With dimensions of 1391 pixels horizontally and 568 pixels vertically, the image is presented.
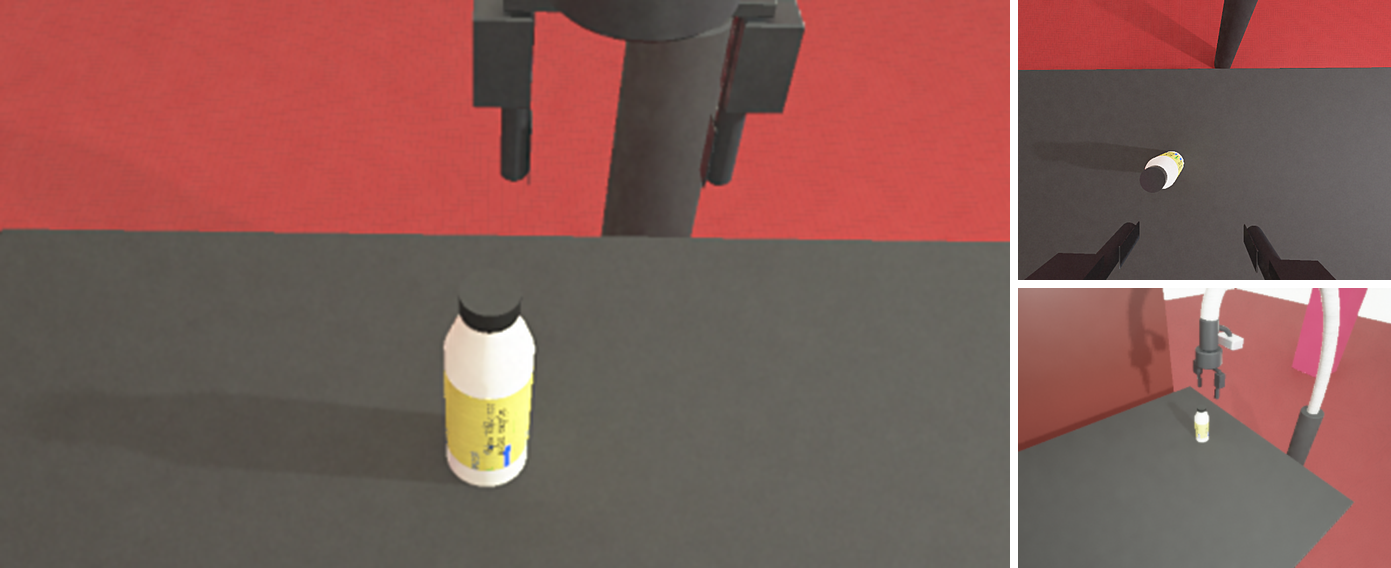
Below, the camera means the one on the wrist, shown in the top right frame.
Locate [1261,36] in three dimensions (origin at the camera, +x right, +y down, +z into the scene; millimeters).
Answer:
(290, -534, 961)

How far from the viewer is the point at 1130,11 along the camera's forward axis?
949 millimetres

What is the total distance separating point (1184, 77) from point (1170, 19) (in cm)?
80.8

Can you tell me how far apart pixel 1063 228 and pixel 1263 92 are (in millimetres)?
462

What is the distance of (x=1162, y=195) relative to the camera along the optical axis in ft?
1.123

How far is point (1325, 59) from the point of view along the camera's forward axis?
0.968 m

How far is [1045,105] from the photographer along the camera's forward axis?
336mm

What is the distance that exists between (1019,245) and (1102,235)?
16.8 cm

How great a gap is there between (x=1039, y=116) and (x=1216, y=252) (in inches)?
16.85

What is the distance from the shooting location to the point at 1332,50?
38.12 inches

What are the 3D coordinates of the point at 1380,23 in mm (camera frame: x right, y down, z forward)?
(889, -586, 970)

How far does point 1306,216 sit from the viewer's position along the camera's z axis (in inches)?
13.67

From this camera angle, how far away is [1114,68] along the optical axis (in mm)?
952

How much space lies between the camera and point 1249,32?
96.0 centimetres

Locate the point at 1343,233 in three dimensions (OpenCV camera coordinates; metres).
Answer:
(0.258, 0.175, 0.349)

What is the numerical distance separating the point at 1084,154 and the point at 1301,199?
42.0cm

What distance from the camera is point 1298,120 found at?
0.344m

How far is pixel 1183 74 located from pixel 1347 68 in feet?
0.980
